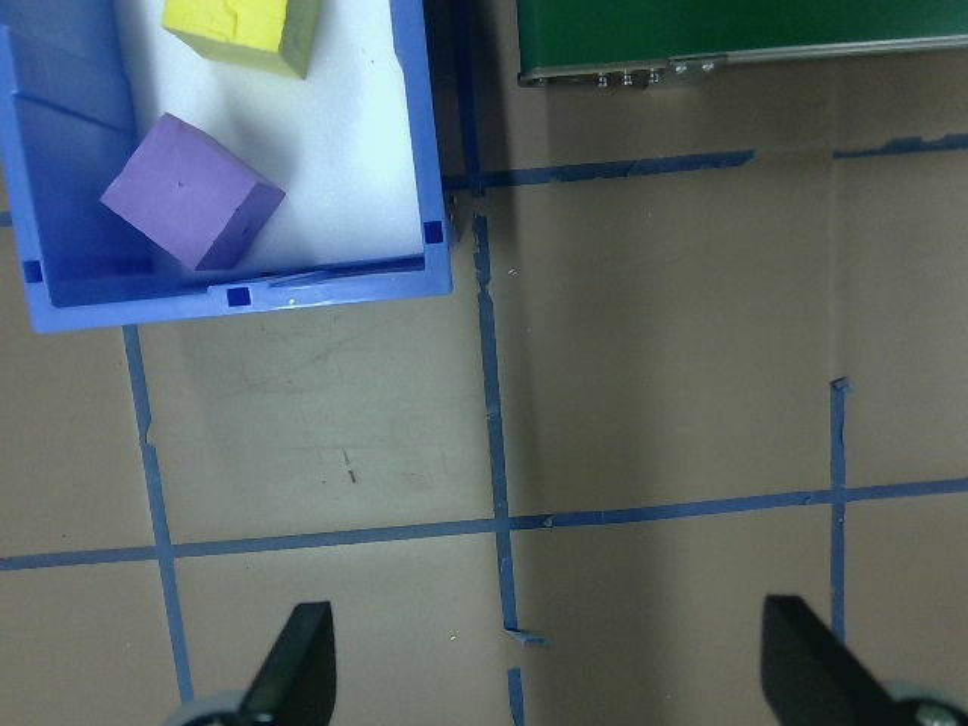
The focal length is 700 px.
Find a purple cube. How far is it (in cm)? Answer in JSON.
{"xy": [189, 191], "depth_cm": 36.6}
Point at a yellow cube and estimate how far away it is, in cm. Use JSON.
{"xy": [235, 27], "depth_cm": 35.9}
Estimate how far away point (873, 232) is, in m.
0.46
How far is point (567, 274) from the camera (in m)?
0.47
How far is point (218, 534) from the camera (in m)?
0.49
